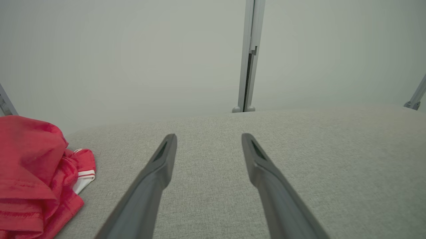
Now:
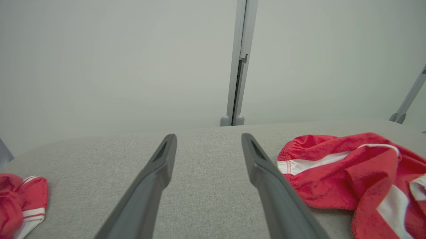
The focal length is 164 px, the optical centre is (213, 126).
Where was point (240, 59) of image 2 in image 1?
[250, 52]
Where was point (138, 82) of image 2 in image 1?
[156, 77]
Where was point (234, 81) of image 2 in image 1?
[244, 73]
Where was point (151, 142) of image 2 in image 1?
[174, 124]
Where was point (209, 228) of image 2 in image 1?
[229, 182]
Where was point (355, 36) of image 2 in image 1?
[363, 24]
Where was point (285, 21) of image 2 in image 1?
[292, 13]
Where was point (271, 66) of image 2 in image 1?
[280, 57]
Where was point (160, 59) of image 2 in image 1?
[176, 55]
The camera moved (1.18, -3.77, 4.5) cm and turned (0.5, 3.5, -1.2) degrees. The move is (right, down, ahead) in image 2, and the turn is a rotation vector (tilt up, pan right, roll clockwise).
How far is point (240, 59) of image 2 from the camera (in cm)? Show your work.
Match in image 1: (250, 52)
Lens distortion: small
Without the rotation = (250, 52) rotated by (-0.5, -3.5, 1.2) degrees = (241, 55)
Disparity in y = 55 - 59 = -4 px, too small to triangulate
Depth by eye ≈ 65.1 cm
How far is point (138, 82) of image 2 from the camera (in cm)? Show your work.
Match in image 1: (156, 77)
Lens distortion: small
Without the rotation = (156, 77) rotated by (-0.5, -3.5, 1.2) degrees = (146, 76)
Disparity in x = 146 - 138 = 8 px, too small to triangulate
Depth by eye ≈ 61.6 cm
